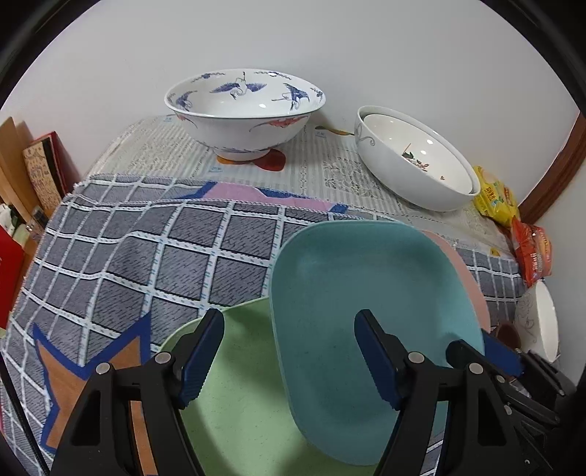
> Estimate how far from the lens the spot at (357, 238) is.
I'd say 141 mm.
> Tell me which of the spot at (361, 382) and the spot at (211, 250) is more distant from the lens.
That's the spot at (211, 250).
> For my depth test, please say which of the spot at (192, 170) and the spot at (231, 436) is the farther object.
The spot at (192, 170).
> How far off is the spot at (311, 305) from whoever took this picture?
I'd say 127 mm.
